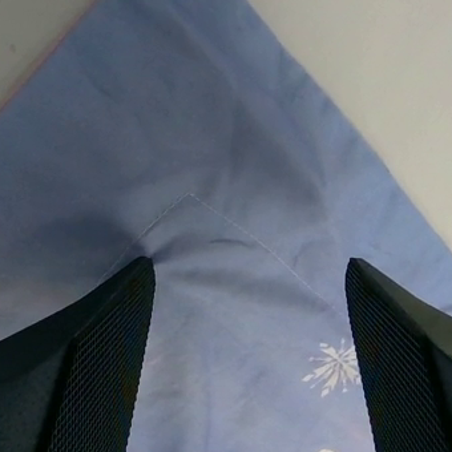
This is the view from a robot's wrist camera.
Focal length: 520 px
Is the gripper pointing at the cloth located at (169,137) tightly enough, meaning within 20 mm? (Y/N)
N
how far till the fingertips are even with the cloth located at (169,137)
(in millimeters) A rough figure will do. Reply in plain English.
Approx. 21 mm.
